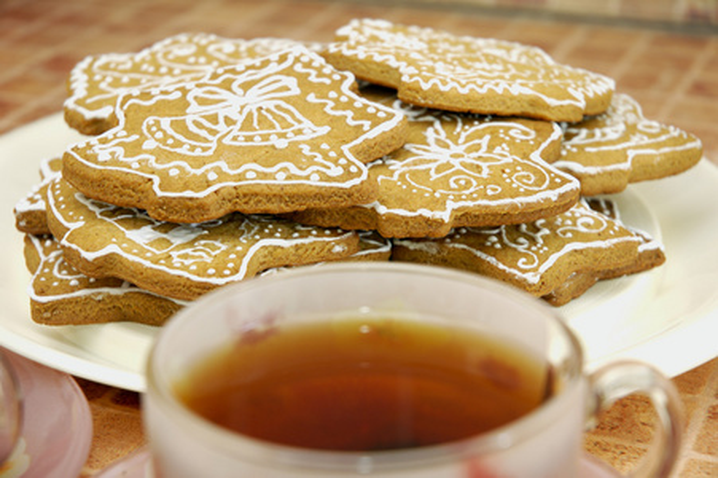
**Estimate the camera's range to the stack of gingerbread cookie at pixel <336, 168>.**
44.4 cm

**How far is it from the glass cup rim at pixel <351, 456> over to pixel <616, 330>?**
17.2 cm

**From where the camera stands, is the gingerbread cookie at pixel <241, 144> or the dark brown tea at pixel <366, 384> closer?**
the dark brown tea

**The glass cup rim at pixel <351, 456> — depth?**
29.5 cm

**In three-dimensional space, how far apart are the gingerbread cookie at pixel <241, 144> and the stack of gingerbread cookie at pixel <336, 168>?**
3.3 cm

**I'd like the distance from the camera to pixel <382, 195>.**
45.5 cm

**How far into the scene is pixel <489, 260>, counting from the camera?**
46.4 cm

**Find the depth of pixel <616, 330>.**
44.7 cm

